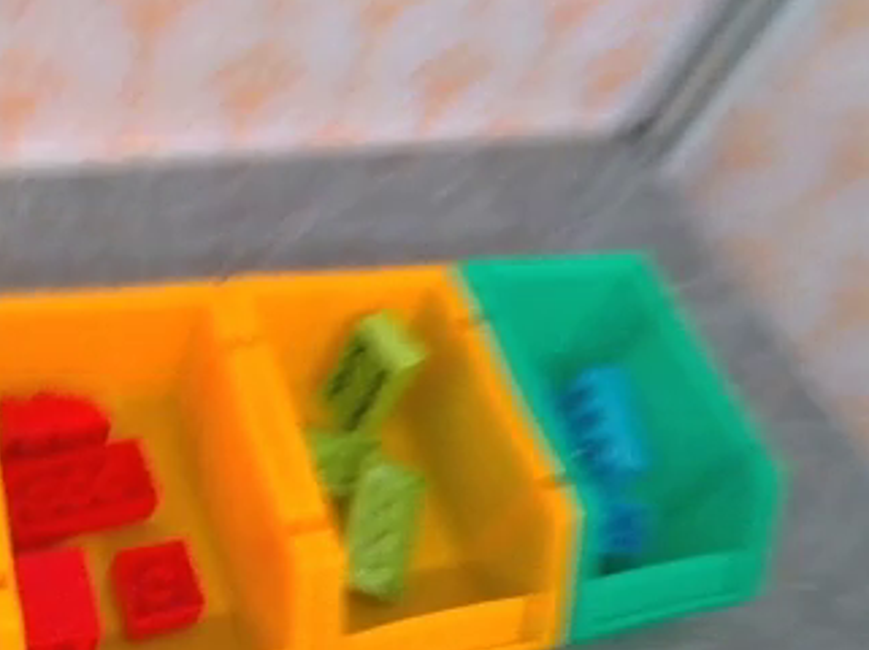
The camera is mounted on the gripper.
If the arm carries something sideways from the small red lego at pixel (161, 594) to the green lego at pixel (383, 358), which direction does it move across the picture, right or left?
right
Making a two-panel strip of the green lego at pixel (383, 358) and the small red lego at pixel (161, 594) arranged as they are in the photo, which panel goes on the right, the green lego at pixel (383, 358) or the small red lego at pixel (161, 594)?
the green lego
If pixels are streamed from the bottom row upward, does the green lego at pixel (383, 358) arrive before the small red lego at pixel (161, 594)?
no
